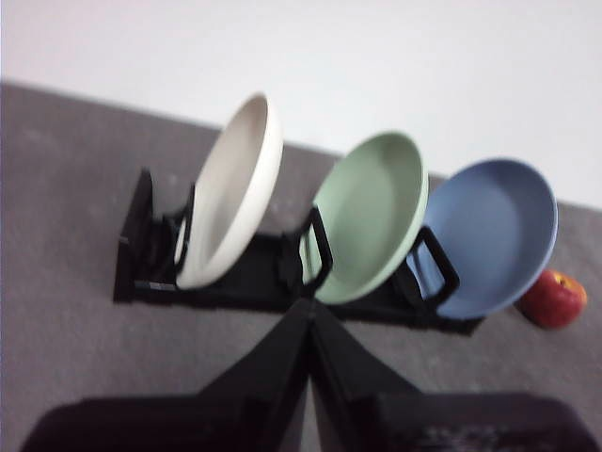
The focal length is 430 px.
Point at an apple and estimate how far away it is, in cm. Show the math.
Position in the image: (555, 299)
Opposite edges: (534, 324), (574, 279)
Apparent size = √((574 - 534)² + (324 - 279)²) = 60 px
Physical size ≈ 7.9 cm
Distance from the camera = focal length × physical size / apparent size = 430 × 7.9 / 60 = 56.6 cm
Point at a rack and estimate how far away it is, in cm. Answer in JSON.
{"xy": [264, 277], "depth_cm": 48.2}
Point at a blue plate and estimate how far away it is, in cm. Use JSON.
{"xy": [489, 236], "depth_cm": 50.5}
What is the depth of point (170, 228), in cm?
46.4
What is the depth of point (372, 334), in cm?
46.9
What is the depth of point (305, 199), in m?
0.647
